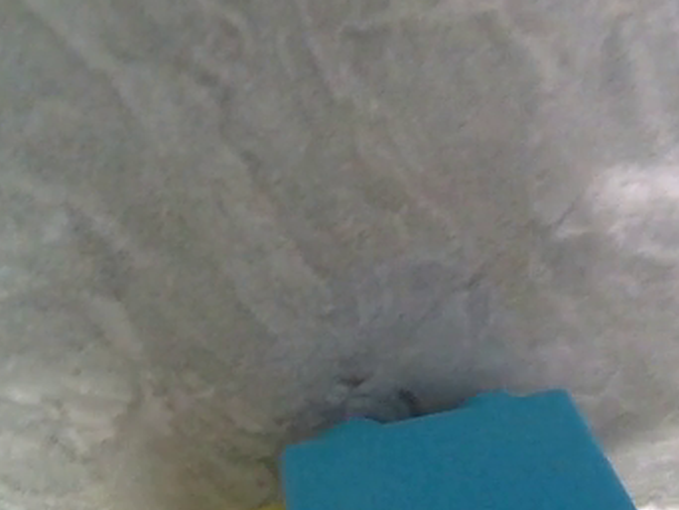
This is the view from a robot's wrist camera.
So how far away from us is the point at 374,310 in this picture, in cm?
8.4 centimetres.
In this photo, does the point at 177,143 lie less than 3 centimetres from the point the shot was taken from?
No.
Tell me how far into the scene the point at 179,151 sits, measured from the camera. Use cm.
7.3 centimetres.
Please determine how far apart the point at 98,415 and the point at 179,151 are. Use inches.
1.2 inches.
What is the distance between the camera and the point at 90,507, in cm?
8.9 centimetres.
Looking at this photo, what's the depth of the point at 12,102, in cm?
6.8 centimetres.
